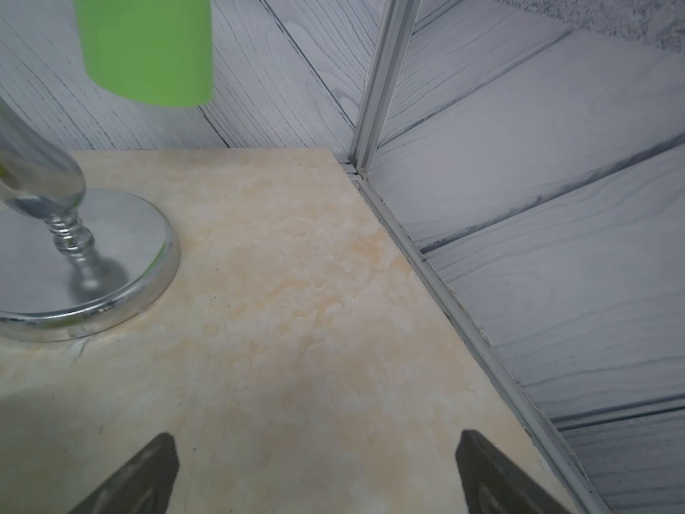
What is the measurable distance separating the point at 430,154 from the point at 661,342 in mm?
267

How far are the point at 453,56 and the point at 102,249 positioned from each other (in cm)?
40.1

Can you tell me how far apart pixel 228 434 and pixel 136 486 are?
12.5cm

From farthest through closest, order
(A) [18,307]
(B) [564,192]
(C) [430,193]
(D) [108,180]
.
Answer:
(C) [430,193]
(D) [108,180]
(B) [564,192]
(A) [18,307]

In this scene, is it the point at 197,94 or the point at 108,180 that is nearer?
the point at 197,94

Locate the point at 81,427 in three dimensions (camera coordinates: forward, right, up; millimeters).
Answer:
(158, -159, -97)

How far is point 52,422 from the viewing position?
6.13 inches

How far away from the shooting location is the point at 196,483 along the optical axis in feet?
0.51

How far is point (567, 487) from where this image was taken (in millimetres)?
218

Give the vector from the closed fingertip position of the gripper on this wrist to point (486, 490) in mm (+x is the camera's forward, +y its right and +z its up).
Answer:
(-14, 46, -3)

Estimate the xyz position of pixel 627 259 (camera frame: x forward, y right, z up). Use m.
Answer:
(0.241, 0.219, -0.002)

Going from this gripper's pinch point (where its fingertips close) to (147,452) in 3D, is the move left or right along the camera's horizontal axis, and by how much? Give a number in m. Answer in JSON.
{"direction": "left", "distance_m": 0.048}

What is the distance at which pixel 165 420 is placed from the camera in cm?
17.1

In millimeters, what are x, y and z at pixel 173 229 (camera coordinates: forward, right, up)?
(274, -169, 25)

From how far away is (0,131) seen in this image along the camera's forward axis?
145 mm

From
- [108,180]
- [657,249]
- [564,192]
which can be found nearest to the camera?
[657,249]

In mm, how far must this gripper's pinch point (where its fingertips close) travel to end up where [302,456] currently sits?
110

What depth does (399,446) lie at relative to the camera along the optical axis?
0.654 feet

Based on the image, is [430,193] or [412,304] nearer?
[412,304]

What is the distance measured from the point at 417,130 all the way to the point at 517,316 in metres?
0.24

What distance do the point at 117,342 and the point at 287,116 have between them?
0.34 m

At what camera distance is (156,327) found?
0.685ft

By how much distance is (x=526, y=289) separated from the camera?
300 millimetres

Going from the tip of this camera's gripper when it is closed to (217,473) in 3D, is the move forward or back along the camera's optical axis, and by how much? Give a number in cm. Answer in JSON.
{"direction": "forward", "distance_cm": 6.9}

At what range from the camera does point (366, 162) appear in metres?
0.47

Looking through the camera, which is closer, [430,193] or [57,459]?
[57,459]

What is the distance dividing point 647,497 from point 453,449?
0.509 feet
